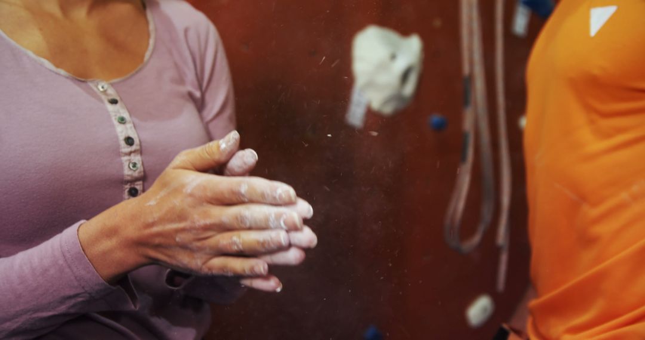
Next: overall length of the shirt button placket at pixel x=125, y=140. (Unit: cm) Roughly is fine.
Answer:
12 cm.
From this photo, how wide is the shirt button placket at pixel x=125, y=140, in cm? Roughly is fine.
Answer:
2 cm
